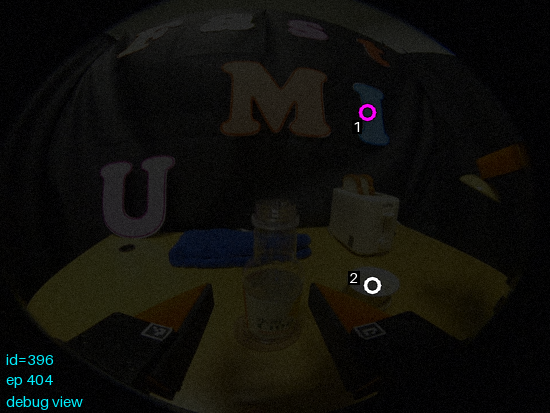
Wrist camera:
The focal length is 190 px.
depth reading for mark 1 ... 537 mm
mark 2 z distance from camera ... 233 mm
